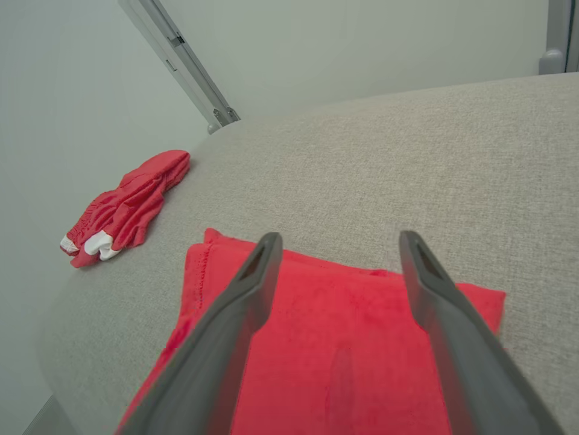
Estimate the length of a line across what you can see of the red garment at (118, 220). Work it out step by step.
Physical span ≈ 23.7 cm
Edge pixels: (74, 256), (189, 165)
Span in the image = √((189 − 74)² + (256 − 165)²) = 147 px
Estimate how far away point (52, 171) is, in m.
0.685
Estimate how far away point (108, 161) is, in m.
0.778
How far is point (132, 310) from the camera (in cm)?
31.5
